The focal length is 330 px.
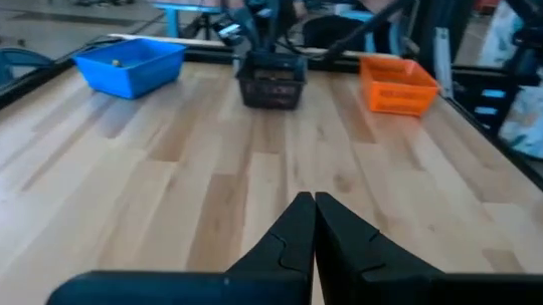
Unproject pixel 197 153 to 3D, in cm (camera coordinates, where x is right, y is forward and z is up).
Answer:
(-9.3, 41.7, -0.1)

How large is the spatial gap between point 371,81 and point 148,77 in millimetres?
366

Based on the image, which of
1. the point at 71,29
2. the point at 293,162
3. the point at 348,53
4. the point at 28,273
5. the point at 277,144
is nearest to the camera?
the point at 28,273

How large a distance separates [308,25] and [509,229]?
204.2 centimetres

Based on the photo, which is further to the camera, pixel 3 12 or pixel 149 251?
pixel 3 12

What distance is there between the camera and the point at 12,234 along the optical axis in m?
0.293

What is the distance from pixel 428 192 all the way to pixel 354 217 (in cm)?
33.3

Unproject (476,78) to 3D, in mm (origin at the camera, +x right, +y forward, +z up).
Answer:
(469, 719, 169)

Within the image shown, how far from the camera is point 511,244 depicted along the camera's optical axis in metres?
0.309

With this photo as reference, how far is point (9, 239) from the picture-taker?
28.9 cm

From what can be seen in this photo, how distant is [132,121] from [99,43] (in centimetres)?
35.0

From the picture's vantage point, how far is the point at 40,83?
0.560 metres

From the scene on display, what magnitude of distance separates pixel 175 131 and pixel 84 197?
152 mm

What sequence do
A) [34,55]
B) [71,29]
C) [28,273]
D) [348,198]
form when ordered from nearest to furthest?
[28,273] → [348,198] → [34,55] → [71,29]

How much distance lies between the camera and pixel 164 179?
1.210ft

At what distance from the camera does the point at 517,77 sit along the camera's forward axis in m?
0.722

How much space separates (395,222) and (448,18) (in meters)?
0.535

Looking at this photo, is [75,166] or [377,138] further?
[377,138]

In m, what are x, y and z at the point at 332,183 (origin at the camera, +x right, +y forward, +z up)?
(0.072, 0.378, -0.036)

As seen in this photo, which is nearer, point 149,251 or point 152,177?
point 149,251

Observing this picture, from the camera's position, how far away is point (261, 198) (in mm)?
350

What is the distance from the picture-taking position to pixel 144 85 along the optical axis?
54.2 cm

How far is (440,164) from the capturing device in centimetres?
42.3
